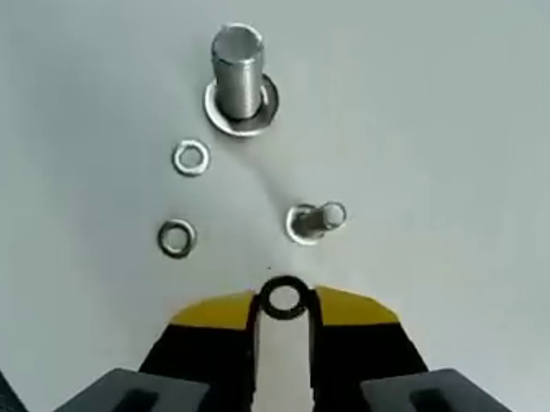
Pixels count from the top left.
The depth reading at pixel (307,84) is 18.2 cm.
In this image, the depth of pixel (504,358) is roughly 17.5 cm.
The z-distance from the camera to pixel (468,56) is 19.5 cm.
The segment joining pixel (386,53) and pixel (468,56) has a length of 6.5 cm.
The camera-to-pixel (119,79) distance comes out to 17.4 cm.
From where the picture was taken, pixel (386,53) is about 18.9 cm away.
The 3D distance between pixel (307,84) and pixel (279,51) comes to 2.6 cm.
